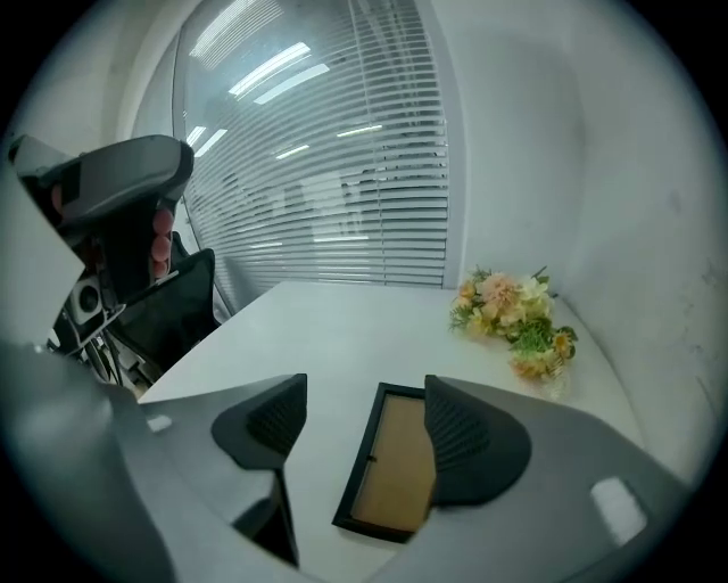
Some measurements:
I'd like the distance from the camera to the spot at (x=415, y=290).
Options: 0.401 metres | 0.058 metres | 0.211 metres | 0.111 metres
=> 0.401 metres
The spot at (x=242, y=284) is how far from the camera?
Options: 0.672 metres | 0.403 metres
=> 0.672 metres
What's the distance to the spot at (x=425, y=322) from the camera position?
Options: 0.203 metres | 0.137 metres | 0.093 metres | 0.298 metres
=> 0.298 metres
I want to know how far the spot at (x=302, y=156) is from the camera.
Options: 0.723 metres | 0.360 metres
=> 0.360 metres
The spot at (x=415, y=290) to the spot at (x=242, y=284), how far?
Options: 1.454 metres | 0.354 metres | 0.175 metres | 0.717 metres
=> 0.717 metres
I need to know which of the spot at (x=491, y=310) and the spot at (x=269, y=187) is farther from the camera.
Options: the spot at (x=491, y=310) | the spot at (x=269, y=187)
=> the spot at (x=269, y=187)
